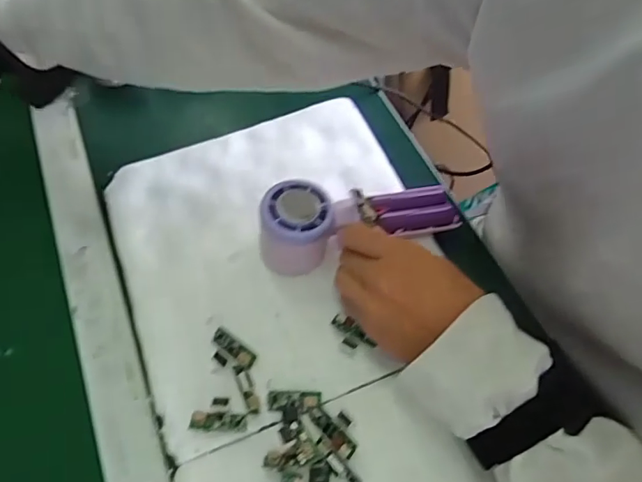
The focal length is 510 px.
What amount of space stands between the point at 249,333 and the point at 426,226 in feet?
0.549

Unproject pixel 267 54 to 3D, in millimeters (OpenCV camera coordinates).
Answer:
(-37, -128, 350)

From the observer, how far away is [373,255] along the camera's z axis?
34.5 cm

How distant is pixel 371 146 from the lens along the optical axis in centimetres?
48.0

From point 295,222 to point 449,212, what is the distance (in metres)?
0.135

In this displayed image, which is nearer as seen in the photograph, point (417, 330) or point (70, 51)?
point (417, 330)

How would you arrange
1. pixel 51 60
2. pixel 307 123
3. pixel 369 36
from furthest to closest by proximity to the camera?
pixel 307 123, pixel 51 60, pixel 369 36

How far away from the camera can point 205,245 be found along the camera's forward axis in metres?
0.431

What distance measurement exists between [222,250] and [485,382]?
0.235 meters

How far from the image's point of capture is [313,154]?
48.2 cm

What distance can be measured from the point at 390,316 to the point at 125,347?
21.5 centimetres

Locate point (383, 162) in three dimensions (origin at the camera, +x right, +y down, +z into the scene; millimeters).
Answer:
(58, -73, 473)

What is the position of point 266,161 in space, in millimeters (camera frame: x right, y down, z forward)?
(-51, -75, 480)

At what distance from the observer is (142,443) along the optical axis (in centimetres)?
36.4

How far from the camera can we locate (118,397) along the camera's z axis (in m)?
0.380

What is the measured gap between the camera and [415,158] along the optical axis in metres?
0.494

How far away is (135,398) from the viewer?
1.247 feet

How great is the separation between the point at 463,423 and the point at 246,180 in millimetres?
279

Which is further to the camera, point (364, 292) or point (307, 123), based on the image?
point (307, 123)

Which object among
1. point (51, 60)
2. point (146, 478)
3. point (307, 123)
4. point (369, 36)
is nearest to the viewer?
point (369, 36)

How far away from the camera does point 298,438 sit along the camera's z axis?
344 mm

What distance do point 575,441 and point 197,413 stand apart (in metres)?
0.239

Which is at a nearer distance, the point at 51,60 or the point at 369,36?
the point at 369,36
